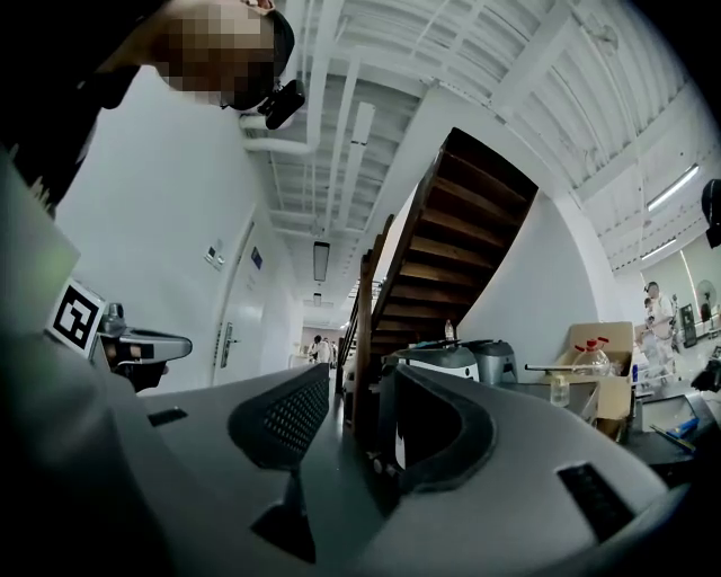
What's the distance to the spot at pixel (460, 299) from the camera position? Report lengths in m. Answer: I'd estimate 1.94 meters.
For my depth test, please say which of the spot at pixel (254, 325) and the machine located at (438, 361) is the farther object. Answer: The more distant is the spot at pixel (254, 325).
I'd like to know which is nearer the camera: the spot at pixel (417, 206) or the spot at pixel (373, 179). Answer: It's the spot at pixel (417, 206).
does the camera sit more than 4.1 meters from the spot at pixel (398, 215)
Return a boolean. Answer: false
